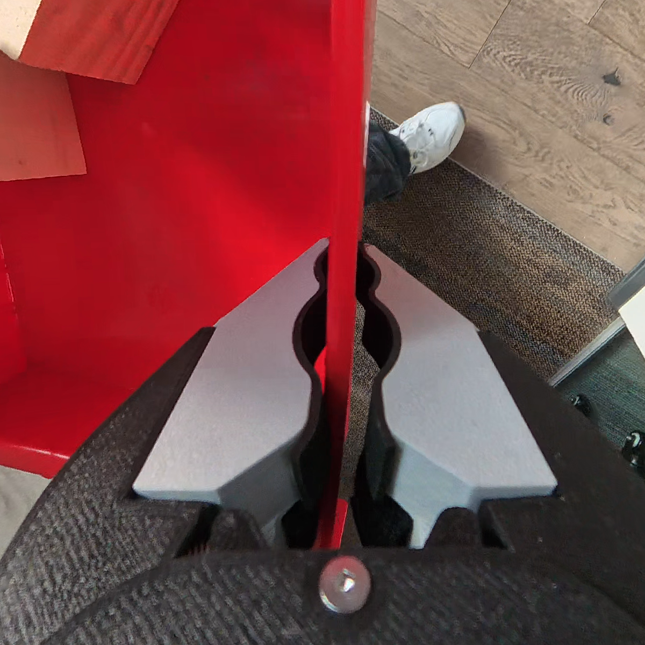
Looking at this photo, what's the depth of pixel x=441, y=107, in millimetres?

813

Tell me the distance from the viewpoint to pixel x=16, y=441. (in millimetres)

212

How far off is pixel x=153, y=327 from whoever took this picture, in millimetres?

222

